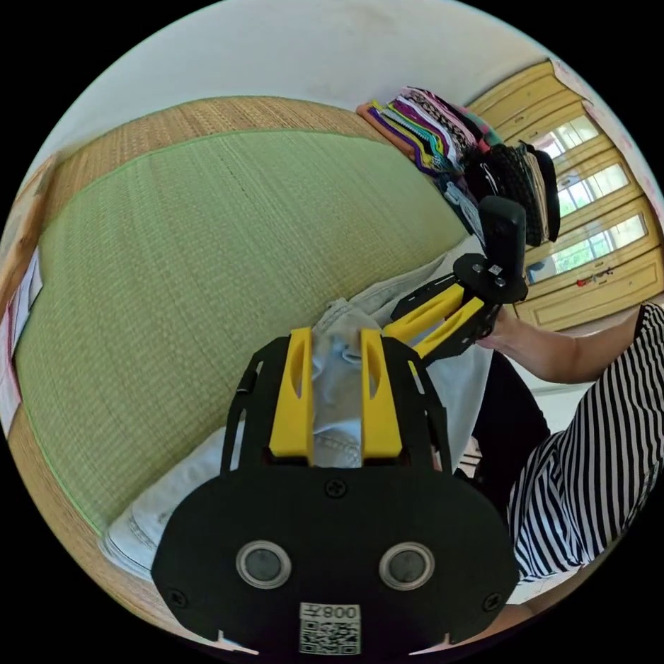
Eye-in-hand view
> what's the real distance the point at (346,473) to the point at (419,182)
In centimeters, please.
Roughly 86.4 cm in a straight line.
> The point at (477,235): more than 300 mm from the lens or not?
yes
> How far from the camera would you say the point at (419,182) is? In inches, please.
Its depth is about 22.8 in.
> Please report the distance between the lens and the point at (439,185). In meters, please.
Somewhere near 0.639 m.
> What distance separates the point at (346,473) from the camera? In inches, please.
The camera is 1.9 in from the point at (346,473).
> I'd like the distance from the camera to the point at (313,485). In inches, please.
The depth is 1.8 in.
